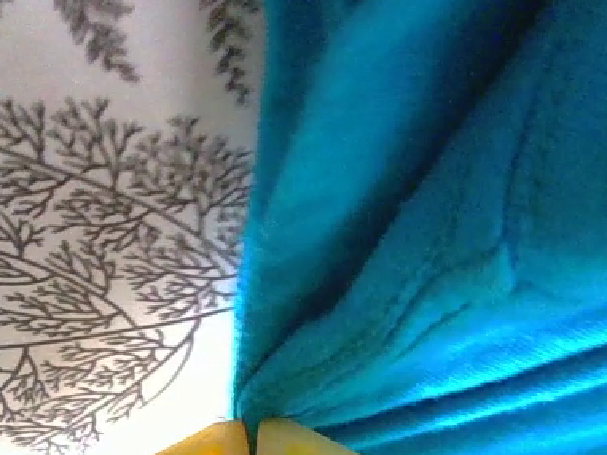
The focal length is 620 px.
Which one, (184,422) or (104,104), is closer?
(104,104)

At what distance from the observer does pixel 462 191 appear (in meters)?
0.080

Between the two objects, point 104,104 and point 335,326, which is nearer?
point 104,104

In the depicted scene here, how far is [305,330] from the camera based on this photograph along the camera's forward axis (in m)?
0.089

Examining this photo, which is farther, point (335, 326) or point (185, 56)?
point (335, 326)

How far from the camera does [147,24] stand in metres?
0.061

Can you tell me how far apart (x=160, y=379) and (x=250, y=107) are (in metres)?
0.044

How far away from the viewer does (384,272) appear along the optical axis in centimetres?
8.4

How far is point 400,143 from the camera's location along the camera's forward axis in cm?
7.7

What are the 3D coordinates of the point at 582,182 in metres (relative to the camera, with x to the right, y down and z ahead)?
(0.033, -0.005, 0.077)

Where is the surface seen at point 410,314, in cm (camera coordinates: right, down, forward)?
(1.4, 1.2, 8.5)

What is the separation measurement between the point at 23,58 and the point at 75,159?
0.49 inches

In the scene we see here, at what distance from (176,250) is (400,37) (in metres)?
0.037

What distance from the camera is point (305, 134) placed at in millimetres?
71

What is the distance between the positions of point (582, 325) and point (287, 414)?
0.150 feet

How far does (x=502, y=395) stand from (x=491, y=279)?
0.108 feet

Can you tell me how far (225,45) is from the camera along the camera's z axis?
6.6 centimetres

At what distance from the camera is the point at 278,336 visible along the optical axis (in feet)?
0.296

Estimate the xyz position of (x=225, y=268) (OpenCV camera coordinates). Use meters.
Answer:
(-0.011, 0.005, 0.083)

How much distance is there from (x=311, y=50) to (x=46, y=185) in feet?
0.108

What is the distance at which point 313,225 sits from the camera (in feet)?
0.262
